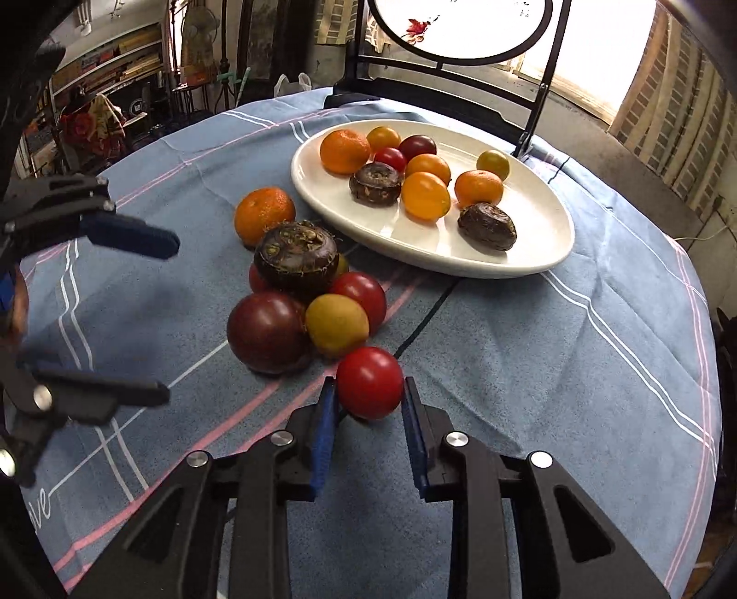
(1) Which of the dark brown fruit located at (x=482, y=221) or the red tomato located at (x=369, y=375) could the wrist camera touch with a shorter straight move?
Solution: the red tomato
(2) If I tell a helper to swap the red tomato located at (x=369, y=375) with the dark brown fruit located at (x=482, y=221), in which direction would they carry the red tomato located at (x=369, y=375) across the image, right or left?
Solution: right
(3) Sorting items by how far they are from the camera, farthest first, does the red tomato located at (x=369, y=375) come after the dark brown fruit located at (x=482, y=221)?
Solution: yes
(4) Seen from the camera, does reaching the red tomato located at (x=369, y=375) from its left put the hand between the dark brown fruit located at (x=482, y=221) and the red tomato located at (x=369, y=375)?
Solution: no
